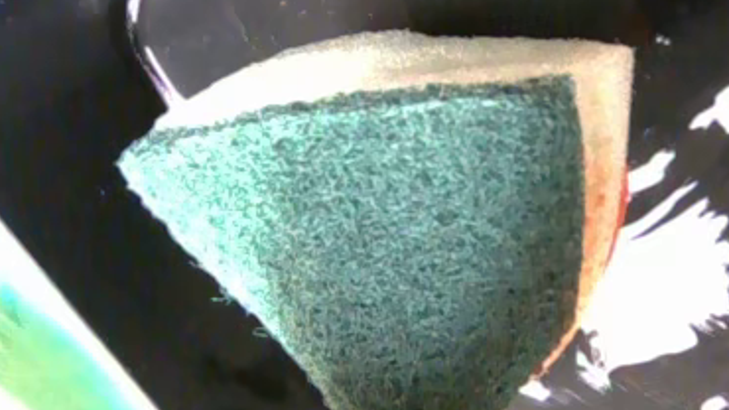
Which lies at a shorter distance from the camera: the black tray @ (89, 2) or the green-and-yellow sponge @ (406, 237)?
The green-and-yellow sponge.
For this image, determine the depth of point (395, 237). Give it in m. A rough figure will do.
0.06 metres.
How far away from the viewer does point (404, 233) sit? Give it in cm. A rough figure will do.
6 centimetres.
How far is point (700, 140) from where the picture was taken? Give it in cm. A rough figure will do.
10 centimetres.
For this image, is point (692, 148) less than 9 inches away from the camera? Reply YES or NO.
YES.
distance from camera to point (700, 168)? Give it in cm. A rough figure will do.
11 centimetres.
